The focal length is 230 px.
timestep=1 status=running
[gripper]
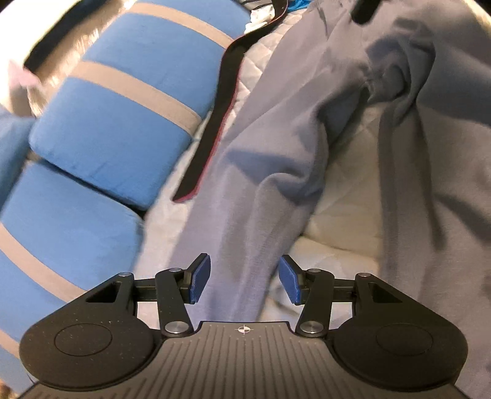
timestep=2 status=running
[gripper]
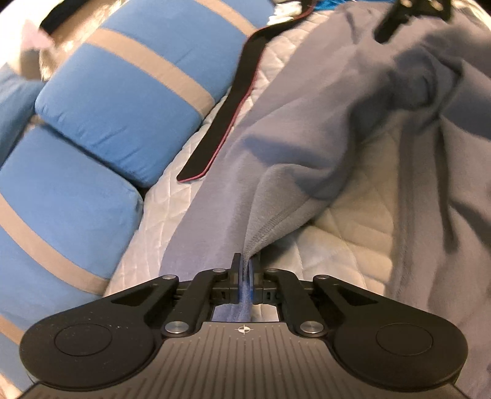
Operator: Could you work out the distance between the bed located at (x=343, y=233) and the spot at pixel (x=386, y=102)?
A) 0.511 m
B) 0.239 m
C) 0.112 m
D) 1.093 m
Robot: C)
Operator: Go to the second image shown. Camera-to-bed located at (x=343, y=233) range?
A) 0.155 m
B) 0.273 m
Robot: A)
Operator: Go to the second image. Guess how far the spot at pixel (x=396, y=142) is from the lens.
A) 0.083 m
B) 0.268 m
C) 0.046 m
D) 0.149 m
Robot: D)
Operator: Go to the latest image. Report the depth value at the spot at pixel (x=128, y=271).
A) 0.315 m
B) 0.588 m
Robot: A)
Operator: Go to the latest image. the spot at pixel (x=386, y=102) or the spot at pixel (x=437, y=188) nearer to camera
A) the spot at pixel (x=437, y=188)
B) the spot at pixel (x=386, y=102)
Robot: A)
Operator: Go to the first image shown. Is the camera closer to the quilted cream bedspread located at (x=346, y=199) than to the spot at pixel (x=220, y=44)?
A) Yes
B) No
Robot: A)
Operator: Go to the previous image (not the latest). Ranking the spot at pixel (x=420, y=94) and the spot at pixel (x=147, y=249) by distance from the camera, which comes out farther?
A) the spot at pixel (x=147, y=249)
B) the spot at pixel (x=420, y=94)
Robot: A)
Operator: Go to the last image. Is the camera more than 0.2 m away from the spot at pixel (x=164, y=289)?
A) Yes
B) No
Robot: B)
